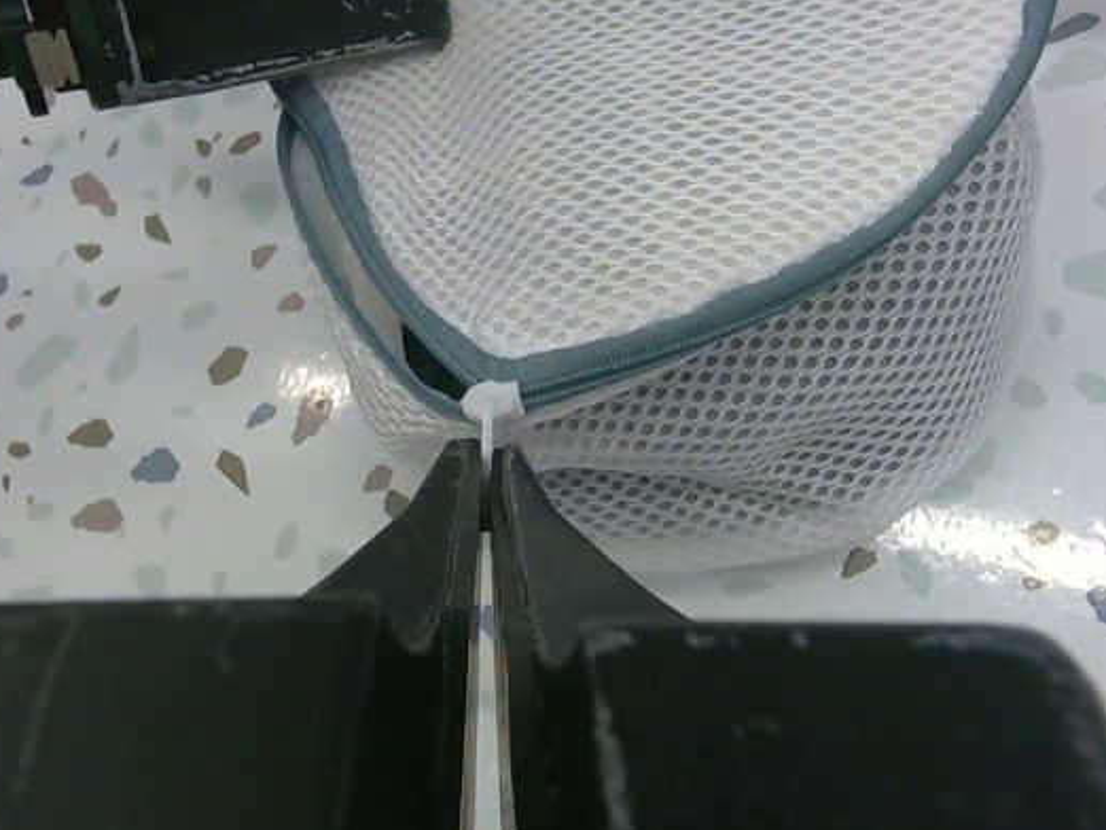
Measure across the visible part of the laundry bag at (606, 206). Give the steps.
Actual size ≈ 15.9 cm
Endpoints: (293, 206), (1035, 206)
Size in the image = 1035 - 293 = 742 px
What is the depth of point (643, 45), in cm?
18.2
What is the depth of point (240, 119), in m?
0.32
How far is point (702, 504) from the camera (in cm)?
20.3
